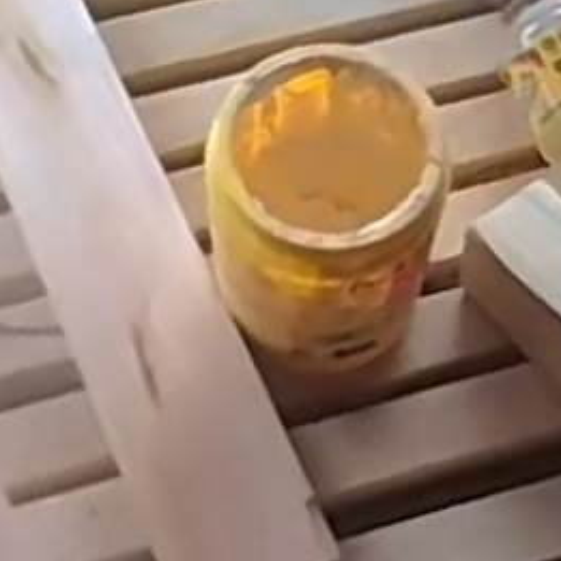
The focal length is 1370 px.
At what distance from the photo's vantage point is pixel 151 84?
2.154 feet

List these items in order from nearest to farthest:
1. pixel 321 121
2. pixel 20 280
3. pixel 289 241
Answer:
pixel 289 241 → pixel 321 121 → pixel 20 280

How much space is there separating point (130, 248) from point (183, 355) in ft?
0.182

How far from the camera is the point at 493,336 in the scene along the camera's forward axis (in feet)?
2.086

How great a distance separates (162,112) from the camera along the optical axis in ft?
2.152

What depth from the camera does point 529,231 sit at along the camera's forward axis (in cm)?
60.9

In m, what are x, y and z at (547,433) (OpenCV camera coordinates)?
(0.120, 0.069, 0.612)

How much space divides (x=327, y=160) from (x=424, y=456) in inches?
5.48

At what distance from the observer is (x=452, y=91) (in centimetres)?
67.0

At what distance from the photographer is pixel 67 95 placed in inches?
25.59

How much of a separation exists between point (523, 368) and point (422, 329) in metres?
0.052

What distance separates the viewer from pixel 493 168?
678mm

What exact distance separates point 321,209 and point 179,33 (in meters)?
0.144

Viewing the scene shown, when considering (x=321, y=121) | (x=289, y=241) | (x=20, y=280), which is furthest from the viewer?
(x=20, y=280)

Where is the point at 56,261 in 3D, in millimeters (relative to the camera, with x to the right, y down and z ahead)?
(-100, -9, 614)

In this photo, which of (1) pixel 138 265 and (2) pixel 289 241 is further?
(1) pixel 138 265

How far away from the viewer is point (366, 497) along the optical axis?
1.971 feet

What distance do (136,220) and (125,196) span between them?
13 mm

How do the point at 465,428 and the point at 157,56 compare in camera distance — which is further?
the point at 157,56

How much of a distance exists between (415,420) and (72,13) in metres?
0.257

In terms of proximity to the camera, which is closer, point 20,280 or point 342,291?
point 342,291

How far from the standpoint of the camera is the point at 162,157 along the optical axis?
0.646m

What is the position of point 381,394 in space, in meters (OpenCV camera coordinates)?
(0.047, 0.053, 0.634)
